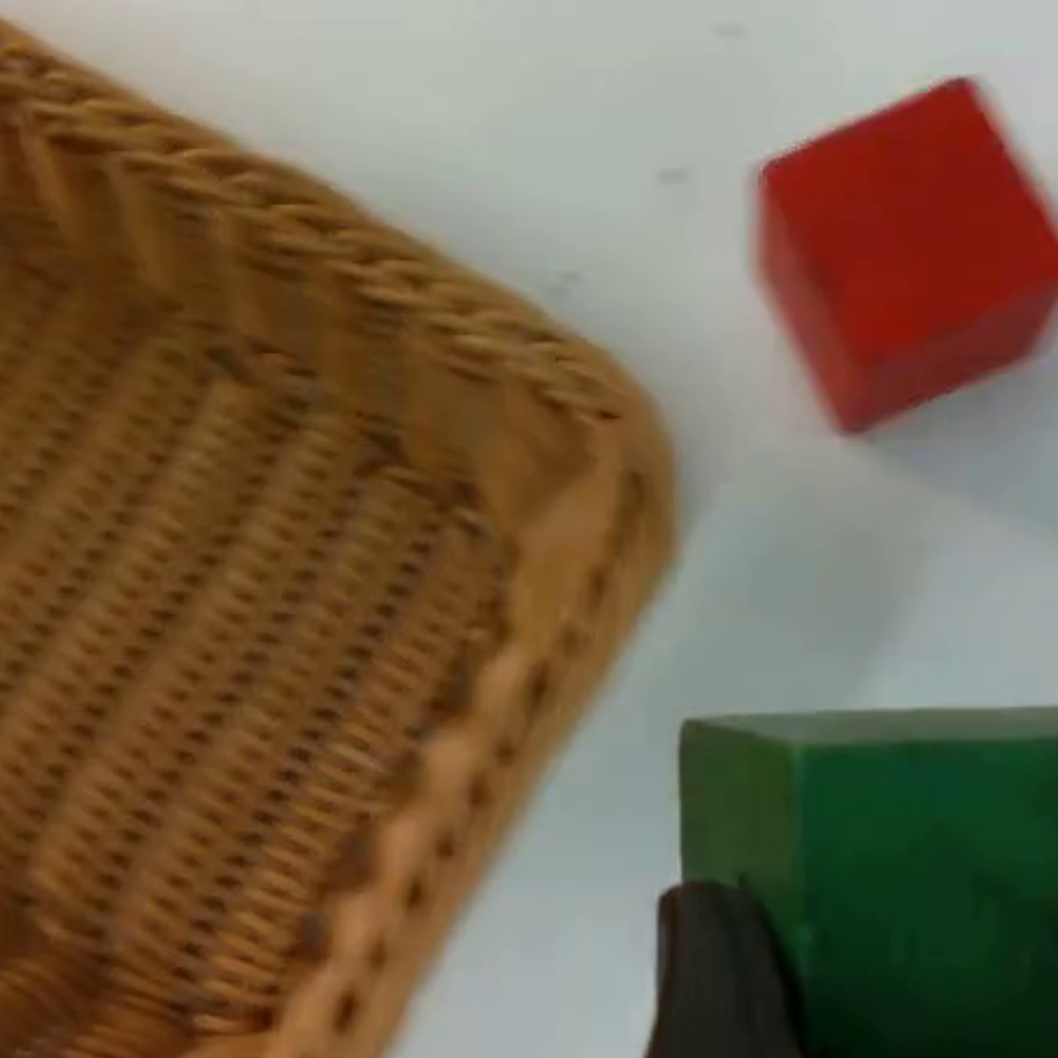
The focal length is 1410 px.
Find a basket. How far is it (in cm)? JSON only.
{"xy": [473, 440], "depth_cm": 31.1}
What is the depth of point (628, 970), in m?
0.312
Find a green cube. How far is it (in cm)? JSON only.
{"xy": [984, 908], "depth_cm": 9.9}
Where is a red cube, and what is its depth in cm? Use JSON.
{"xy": [912, 245], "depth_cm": 28.6}
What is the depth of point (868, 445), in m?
0.329
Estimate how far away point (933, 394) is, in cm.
32.4
